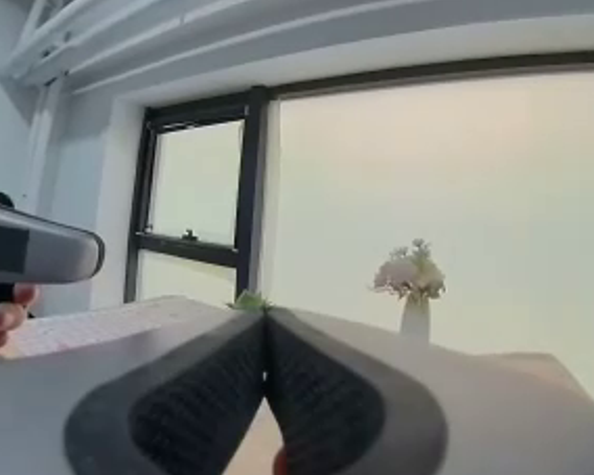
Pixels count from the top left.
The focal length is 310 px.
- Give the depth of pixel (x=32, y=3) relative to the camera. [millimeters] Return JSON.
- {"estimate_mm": 1610}
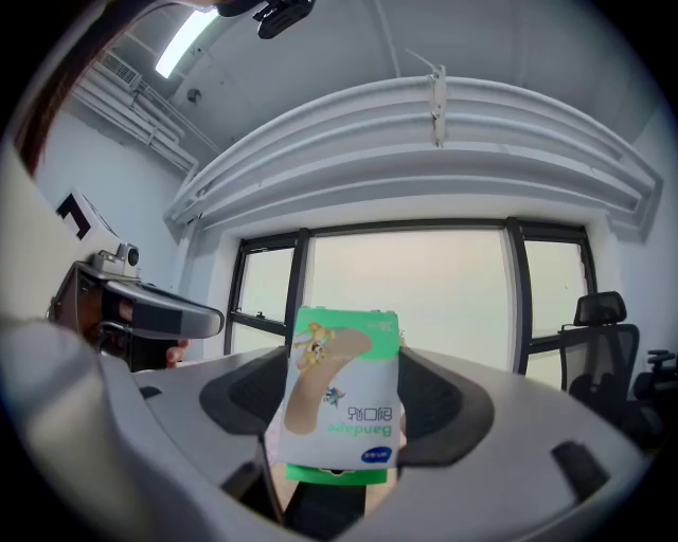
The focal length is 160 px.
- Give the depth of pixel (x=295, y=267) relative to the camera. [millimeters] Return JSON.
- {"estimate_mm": 1351}
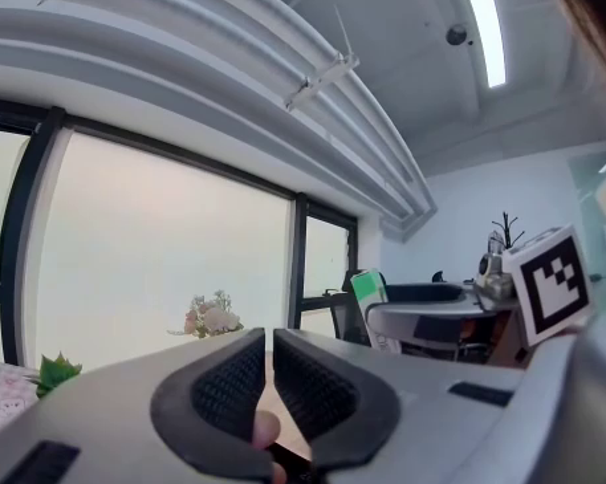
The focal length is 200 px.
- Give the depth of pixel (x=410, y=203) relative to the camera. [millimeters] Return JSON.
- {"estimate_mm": 2415}
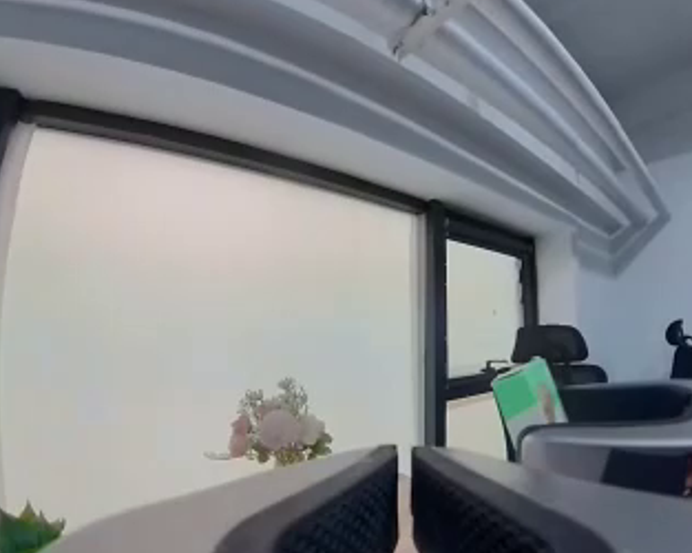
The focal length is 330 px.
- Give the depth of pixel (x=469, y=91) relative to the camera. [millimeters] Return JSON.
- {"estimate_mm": 1133}
